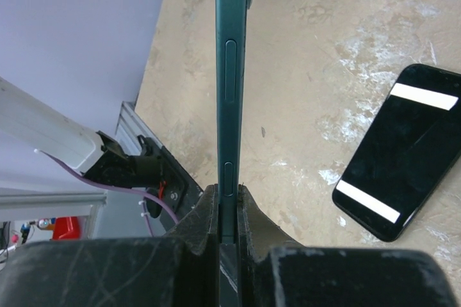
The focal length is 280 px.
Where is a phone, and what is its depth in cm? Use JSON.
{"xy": [440, 102], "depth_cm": 21.6}
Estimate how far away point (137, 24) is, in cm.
66.8
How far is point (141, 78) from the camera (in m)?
0.744
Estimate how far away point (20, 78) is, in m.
0.598
